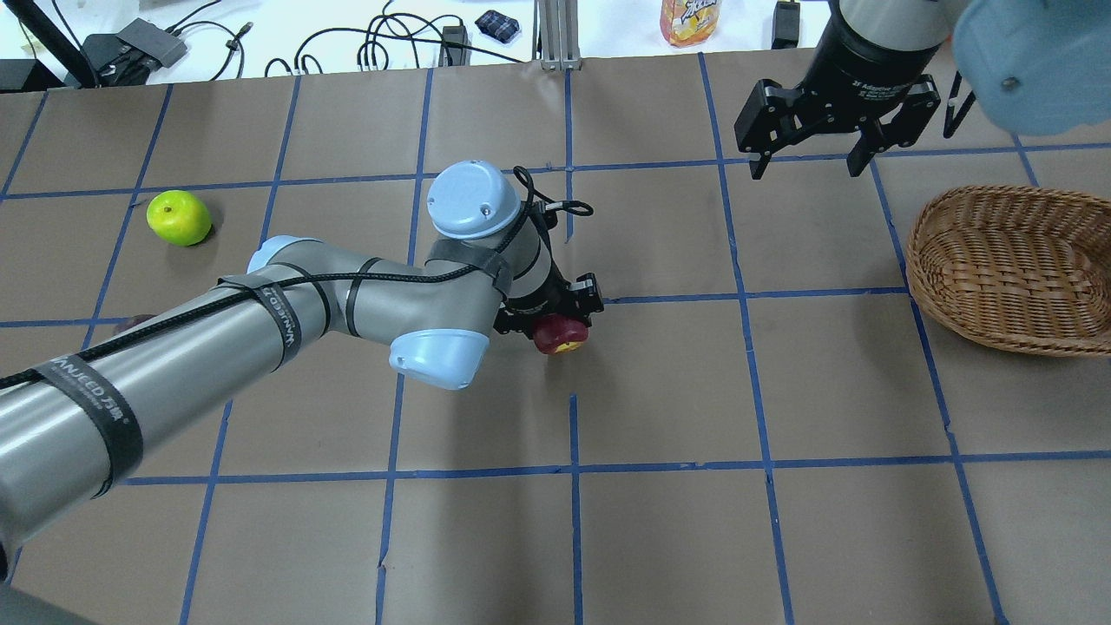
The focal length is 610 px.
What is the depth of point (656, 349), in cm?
84.4
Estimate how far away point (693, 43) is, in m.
1.174
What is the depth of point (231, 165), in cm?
103.2
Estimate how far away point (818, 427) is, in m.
0.794
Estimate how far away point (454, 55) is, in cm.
116.4
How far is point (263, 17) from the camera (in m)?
1.290
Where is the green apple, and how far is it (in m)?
(177, 217), 0.905 m
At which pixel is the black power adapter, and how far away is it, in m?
(785, 28), 1.130 m
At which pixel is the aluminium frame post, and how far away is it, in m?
(555, 23), 0.978 m
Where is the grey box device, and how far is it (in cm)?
(130, 56), 122.9 cm
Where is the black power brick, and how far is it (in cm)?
(453, 34), 120.9 cm
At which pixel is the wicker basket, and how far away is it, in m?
(1019, 266), 0.849 m
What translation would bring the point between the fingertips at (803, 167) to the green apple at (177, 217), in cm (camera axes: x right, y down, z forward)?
-79.8, -0.6, 33.6
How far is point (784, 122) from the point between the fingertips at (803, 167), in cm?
7.6
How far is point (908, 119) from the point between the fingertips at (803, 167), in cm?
9.4
